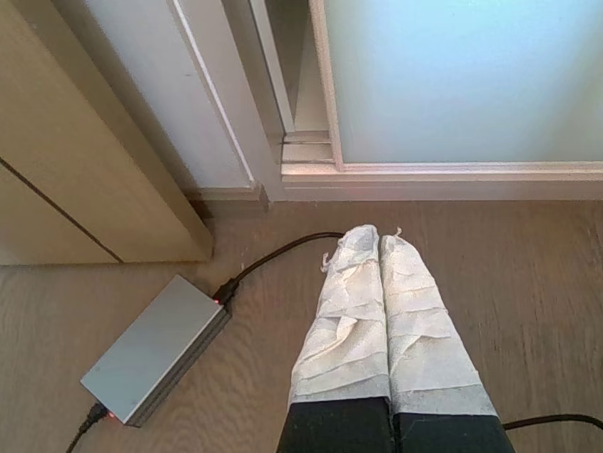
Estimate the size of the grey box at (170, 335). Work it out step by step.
Actual span ≈ 20.4 cm
Endpoints: (107, 406), (206, 295)
Span in pixels = √((206 - 107)² + (406 - 295)²) = 149 px
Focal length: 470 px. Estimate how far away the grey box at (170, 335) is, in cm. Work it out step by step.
Distance from the camera = focal length · actual span / span in pixels = 470 · 20.4 / 149 = 64.3 cm
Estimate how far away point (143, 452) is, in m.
0.665
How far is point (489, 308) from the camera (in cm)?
72.6
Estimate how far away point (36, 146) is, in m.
0.496
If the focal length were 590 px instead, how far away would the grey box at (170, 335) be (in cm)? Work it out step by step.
Distance from the camera = focal length · actual span / span in pixels = 590 · 20.4 / 149 = 80.8 cm
